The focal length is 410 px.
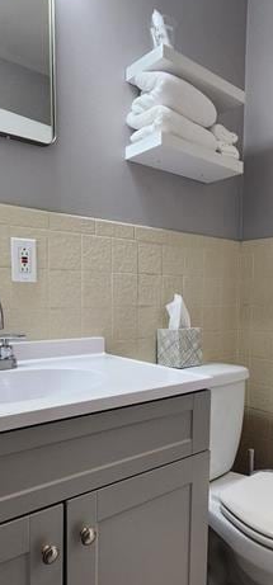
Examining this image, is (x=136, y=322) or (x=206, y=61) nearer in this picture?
(x=136, y=322)

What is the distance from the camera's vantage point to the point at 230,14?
1700mm

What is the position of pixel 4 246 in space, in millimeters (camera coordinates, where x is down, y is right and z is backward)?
(-110, -330, -1048)

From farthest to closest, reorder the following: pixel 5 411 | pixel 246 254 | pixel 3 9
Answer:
1. pixel 246 254
2. pixel 3 9
3. pixel 5 411

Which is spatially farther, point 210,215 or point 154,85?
point 210,215

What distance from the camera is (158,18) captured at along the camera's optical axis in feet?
4.26

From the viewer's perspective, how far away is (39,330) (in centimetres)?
110

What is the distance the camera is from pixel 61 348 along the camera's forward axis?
1.12 meters

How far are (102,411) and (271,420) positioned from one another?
109 centimetres

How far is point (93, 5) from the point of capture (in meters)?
1.27

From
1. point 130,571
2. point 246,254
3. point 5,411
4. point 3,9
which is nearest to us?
point 5,411

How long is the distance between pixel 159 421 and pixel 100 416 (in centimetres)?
15

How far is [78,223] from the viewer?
1.19 meters

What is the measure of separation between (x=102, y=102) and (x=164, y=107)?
0.63ft

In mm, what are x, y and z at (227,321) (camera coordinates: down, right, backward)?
(125, 377, -1676)

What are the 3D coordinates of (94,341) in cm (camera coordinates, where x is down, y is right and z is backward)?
(15, -12, -120)

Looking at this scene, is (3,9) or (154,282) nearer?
(3,9)

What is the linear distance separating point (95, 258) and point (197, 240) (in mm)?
487

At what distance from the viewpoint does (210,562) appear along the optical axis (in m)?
1.37

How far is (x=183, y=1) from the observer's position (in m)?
1.53

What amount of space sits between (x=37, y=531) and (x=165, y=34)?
1341mm

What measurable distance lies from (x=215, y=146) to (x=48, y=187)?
0.58 m

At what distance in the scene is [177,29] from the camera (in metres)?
1.49
